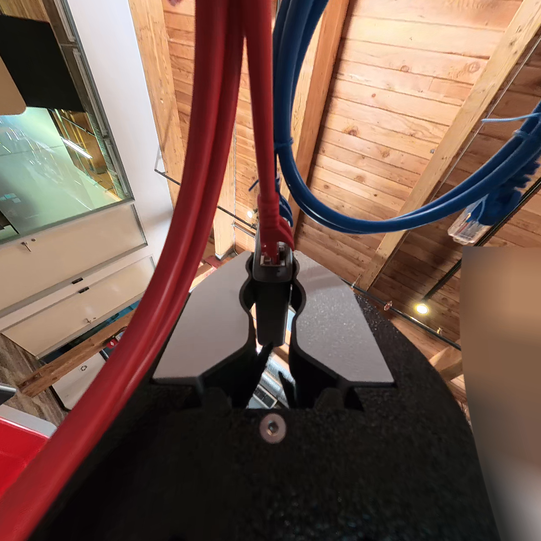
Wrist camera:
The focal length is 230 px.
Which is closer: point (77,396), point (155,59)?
point (155,59)
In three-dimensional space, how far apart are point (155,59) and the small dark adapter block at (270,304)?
14.1 feet
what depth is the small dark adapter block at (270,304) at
0.4 feet
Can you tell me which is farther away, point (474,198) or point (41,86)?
point (41,86)
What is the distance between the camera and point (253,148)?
10.0 feet
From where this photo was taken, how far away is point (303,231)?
10.7 feet
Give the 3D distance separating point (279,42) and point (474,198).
0.3 feet
